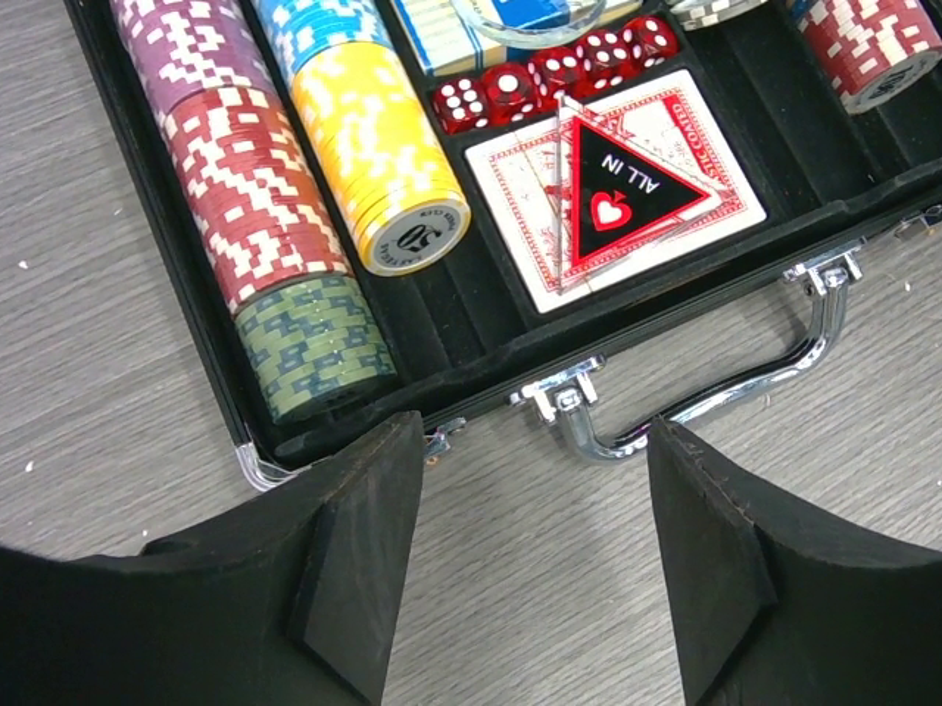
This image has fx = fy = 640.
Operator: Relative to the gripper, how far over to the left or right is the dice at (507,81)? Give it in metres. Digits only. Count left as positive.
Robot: +0.010
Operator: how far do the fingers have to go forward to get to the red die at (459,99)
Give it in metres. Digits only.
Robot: 0.130
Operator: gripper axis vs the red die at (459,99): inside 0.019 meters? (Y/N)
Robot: N.
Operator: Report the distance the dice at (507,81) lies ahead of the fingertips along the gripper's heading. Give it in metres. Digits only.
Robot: 0.139
